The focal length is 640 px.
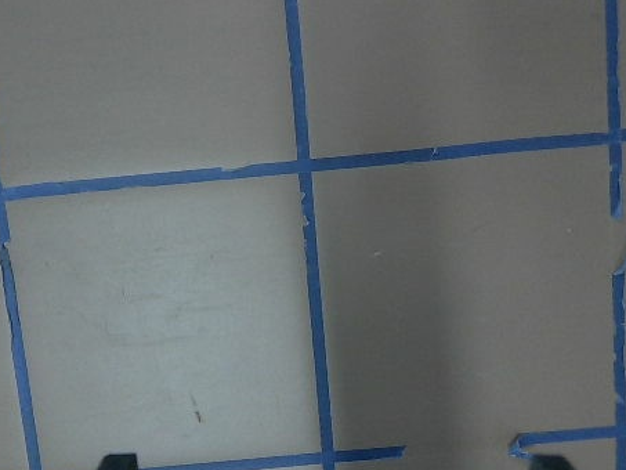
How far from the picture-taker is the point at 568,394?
0.53 meters

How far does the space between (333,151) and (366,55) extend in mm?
76

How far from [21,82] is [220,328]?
0.24 m

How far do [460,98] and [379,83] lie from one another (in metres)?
0.06

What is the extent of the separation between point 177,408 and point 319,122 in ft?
0.84

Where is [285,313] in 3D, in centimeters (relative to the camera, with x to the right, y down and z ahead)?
(-2.2, 6.3, 51.1)

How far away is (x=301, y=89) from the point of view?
0.49 meters

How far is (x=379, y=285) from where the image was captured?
1.681ft

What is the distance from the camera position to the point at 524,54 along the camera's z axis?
495 mm

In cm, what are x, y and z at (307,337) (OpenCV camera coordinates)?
(-0.5, 8.3, 51.5)

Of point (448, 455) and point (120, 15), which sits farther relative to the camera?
point (448, 455)

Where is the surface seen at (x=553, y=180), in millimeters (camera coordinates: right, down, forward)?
(187, -43, 509)

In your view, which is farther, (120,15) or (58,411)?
(58,411)

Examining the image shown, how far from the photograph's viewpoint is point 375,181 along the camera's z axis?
50.2cm

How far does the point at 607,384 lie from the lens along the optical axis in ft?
1.75

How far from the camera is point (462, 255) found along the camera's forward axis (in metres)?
0.51

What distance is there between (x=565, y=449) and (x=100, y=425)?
38.4 cm

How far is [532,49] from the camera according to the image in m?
0.49

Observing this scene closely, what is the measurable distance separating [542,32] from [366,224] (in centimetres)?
19.6

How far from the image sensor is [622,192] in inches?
20.19
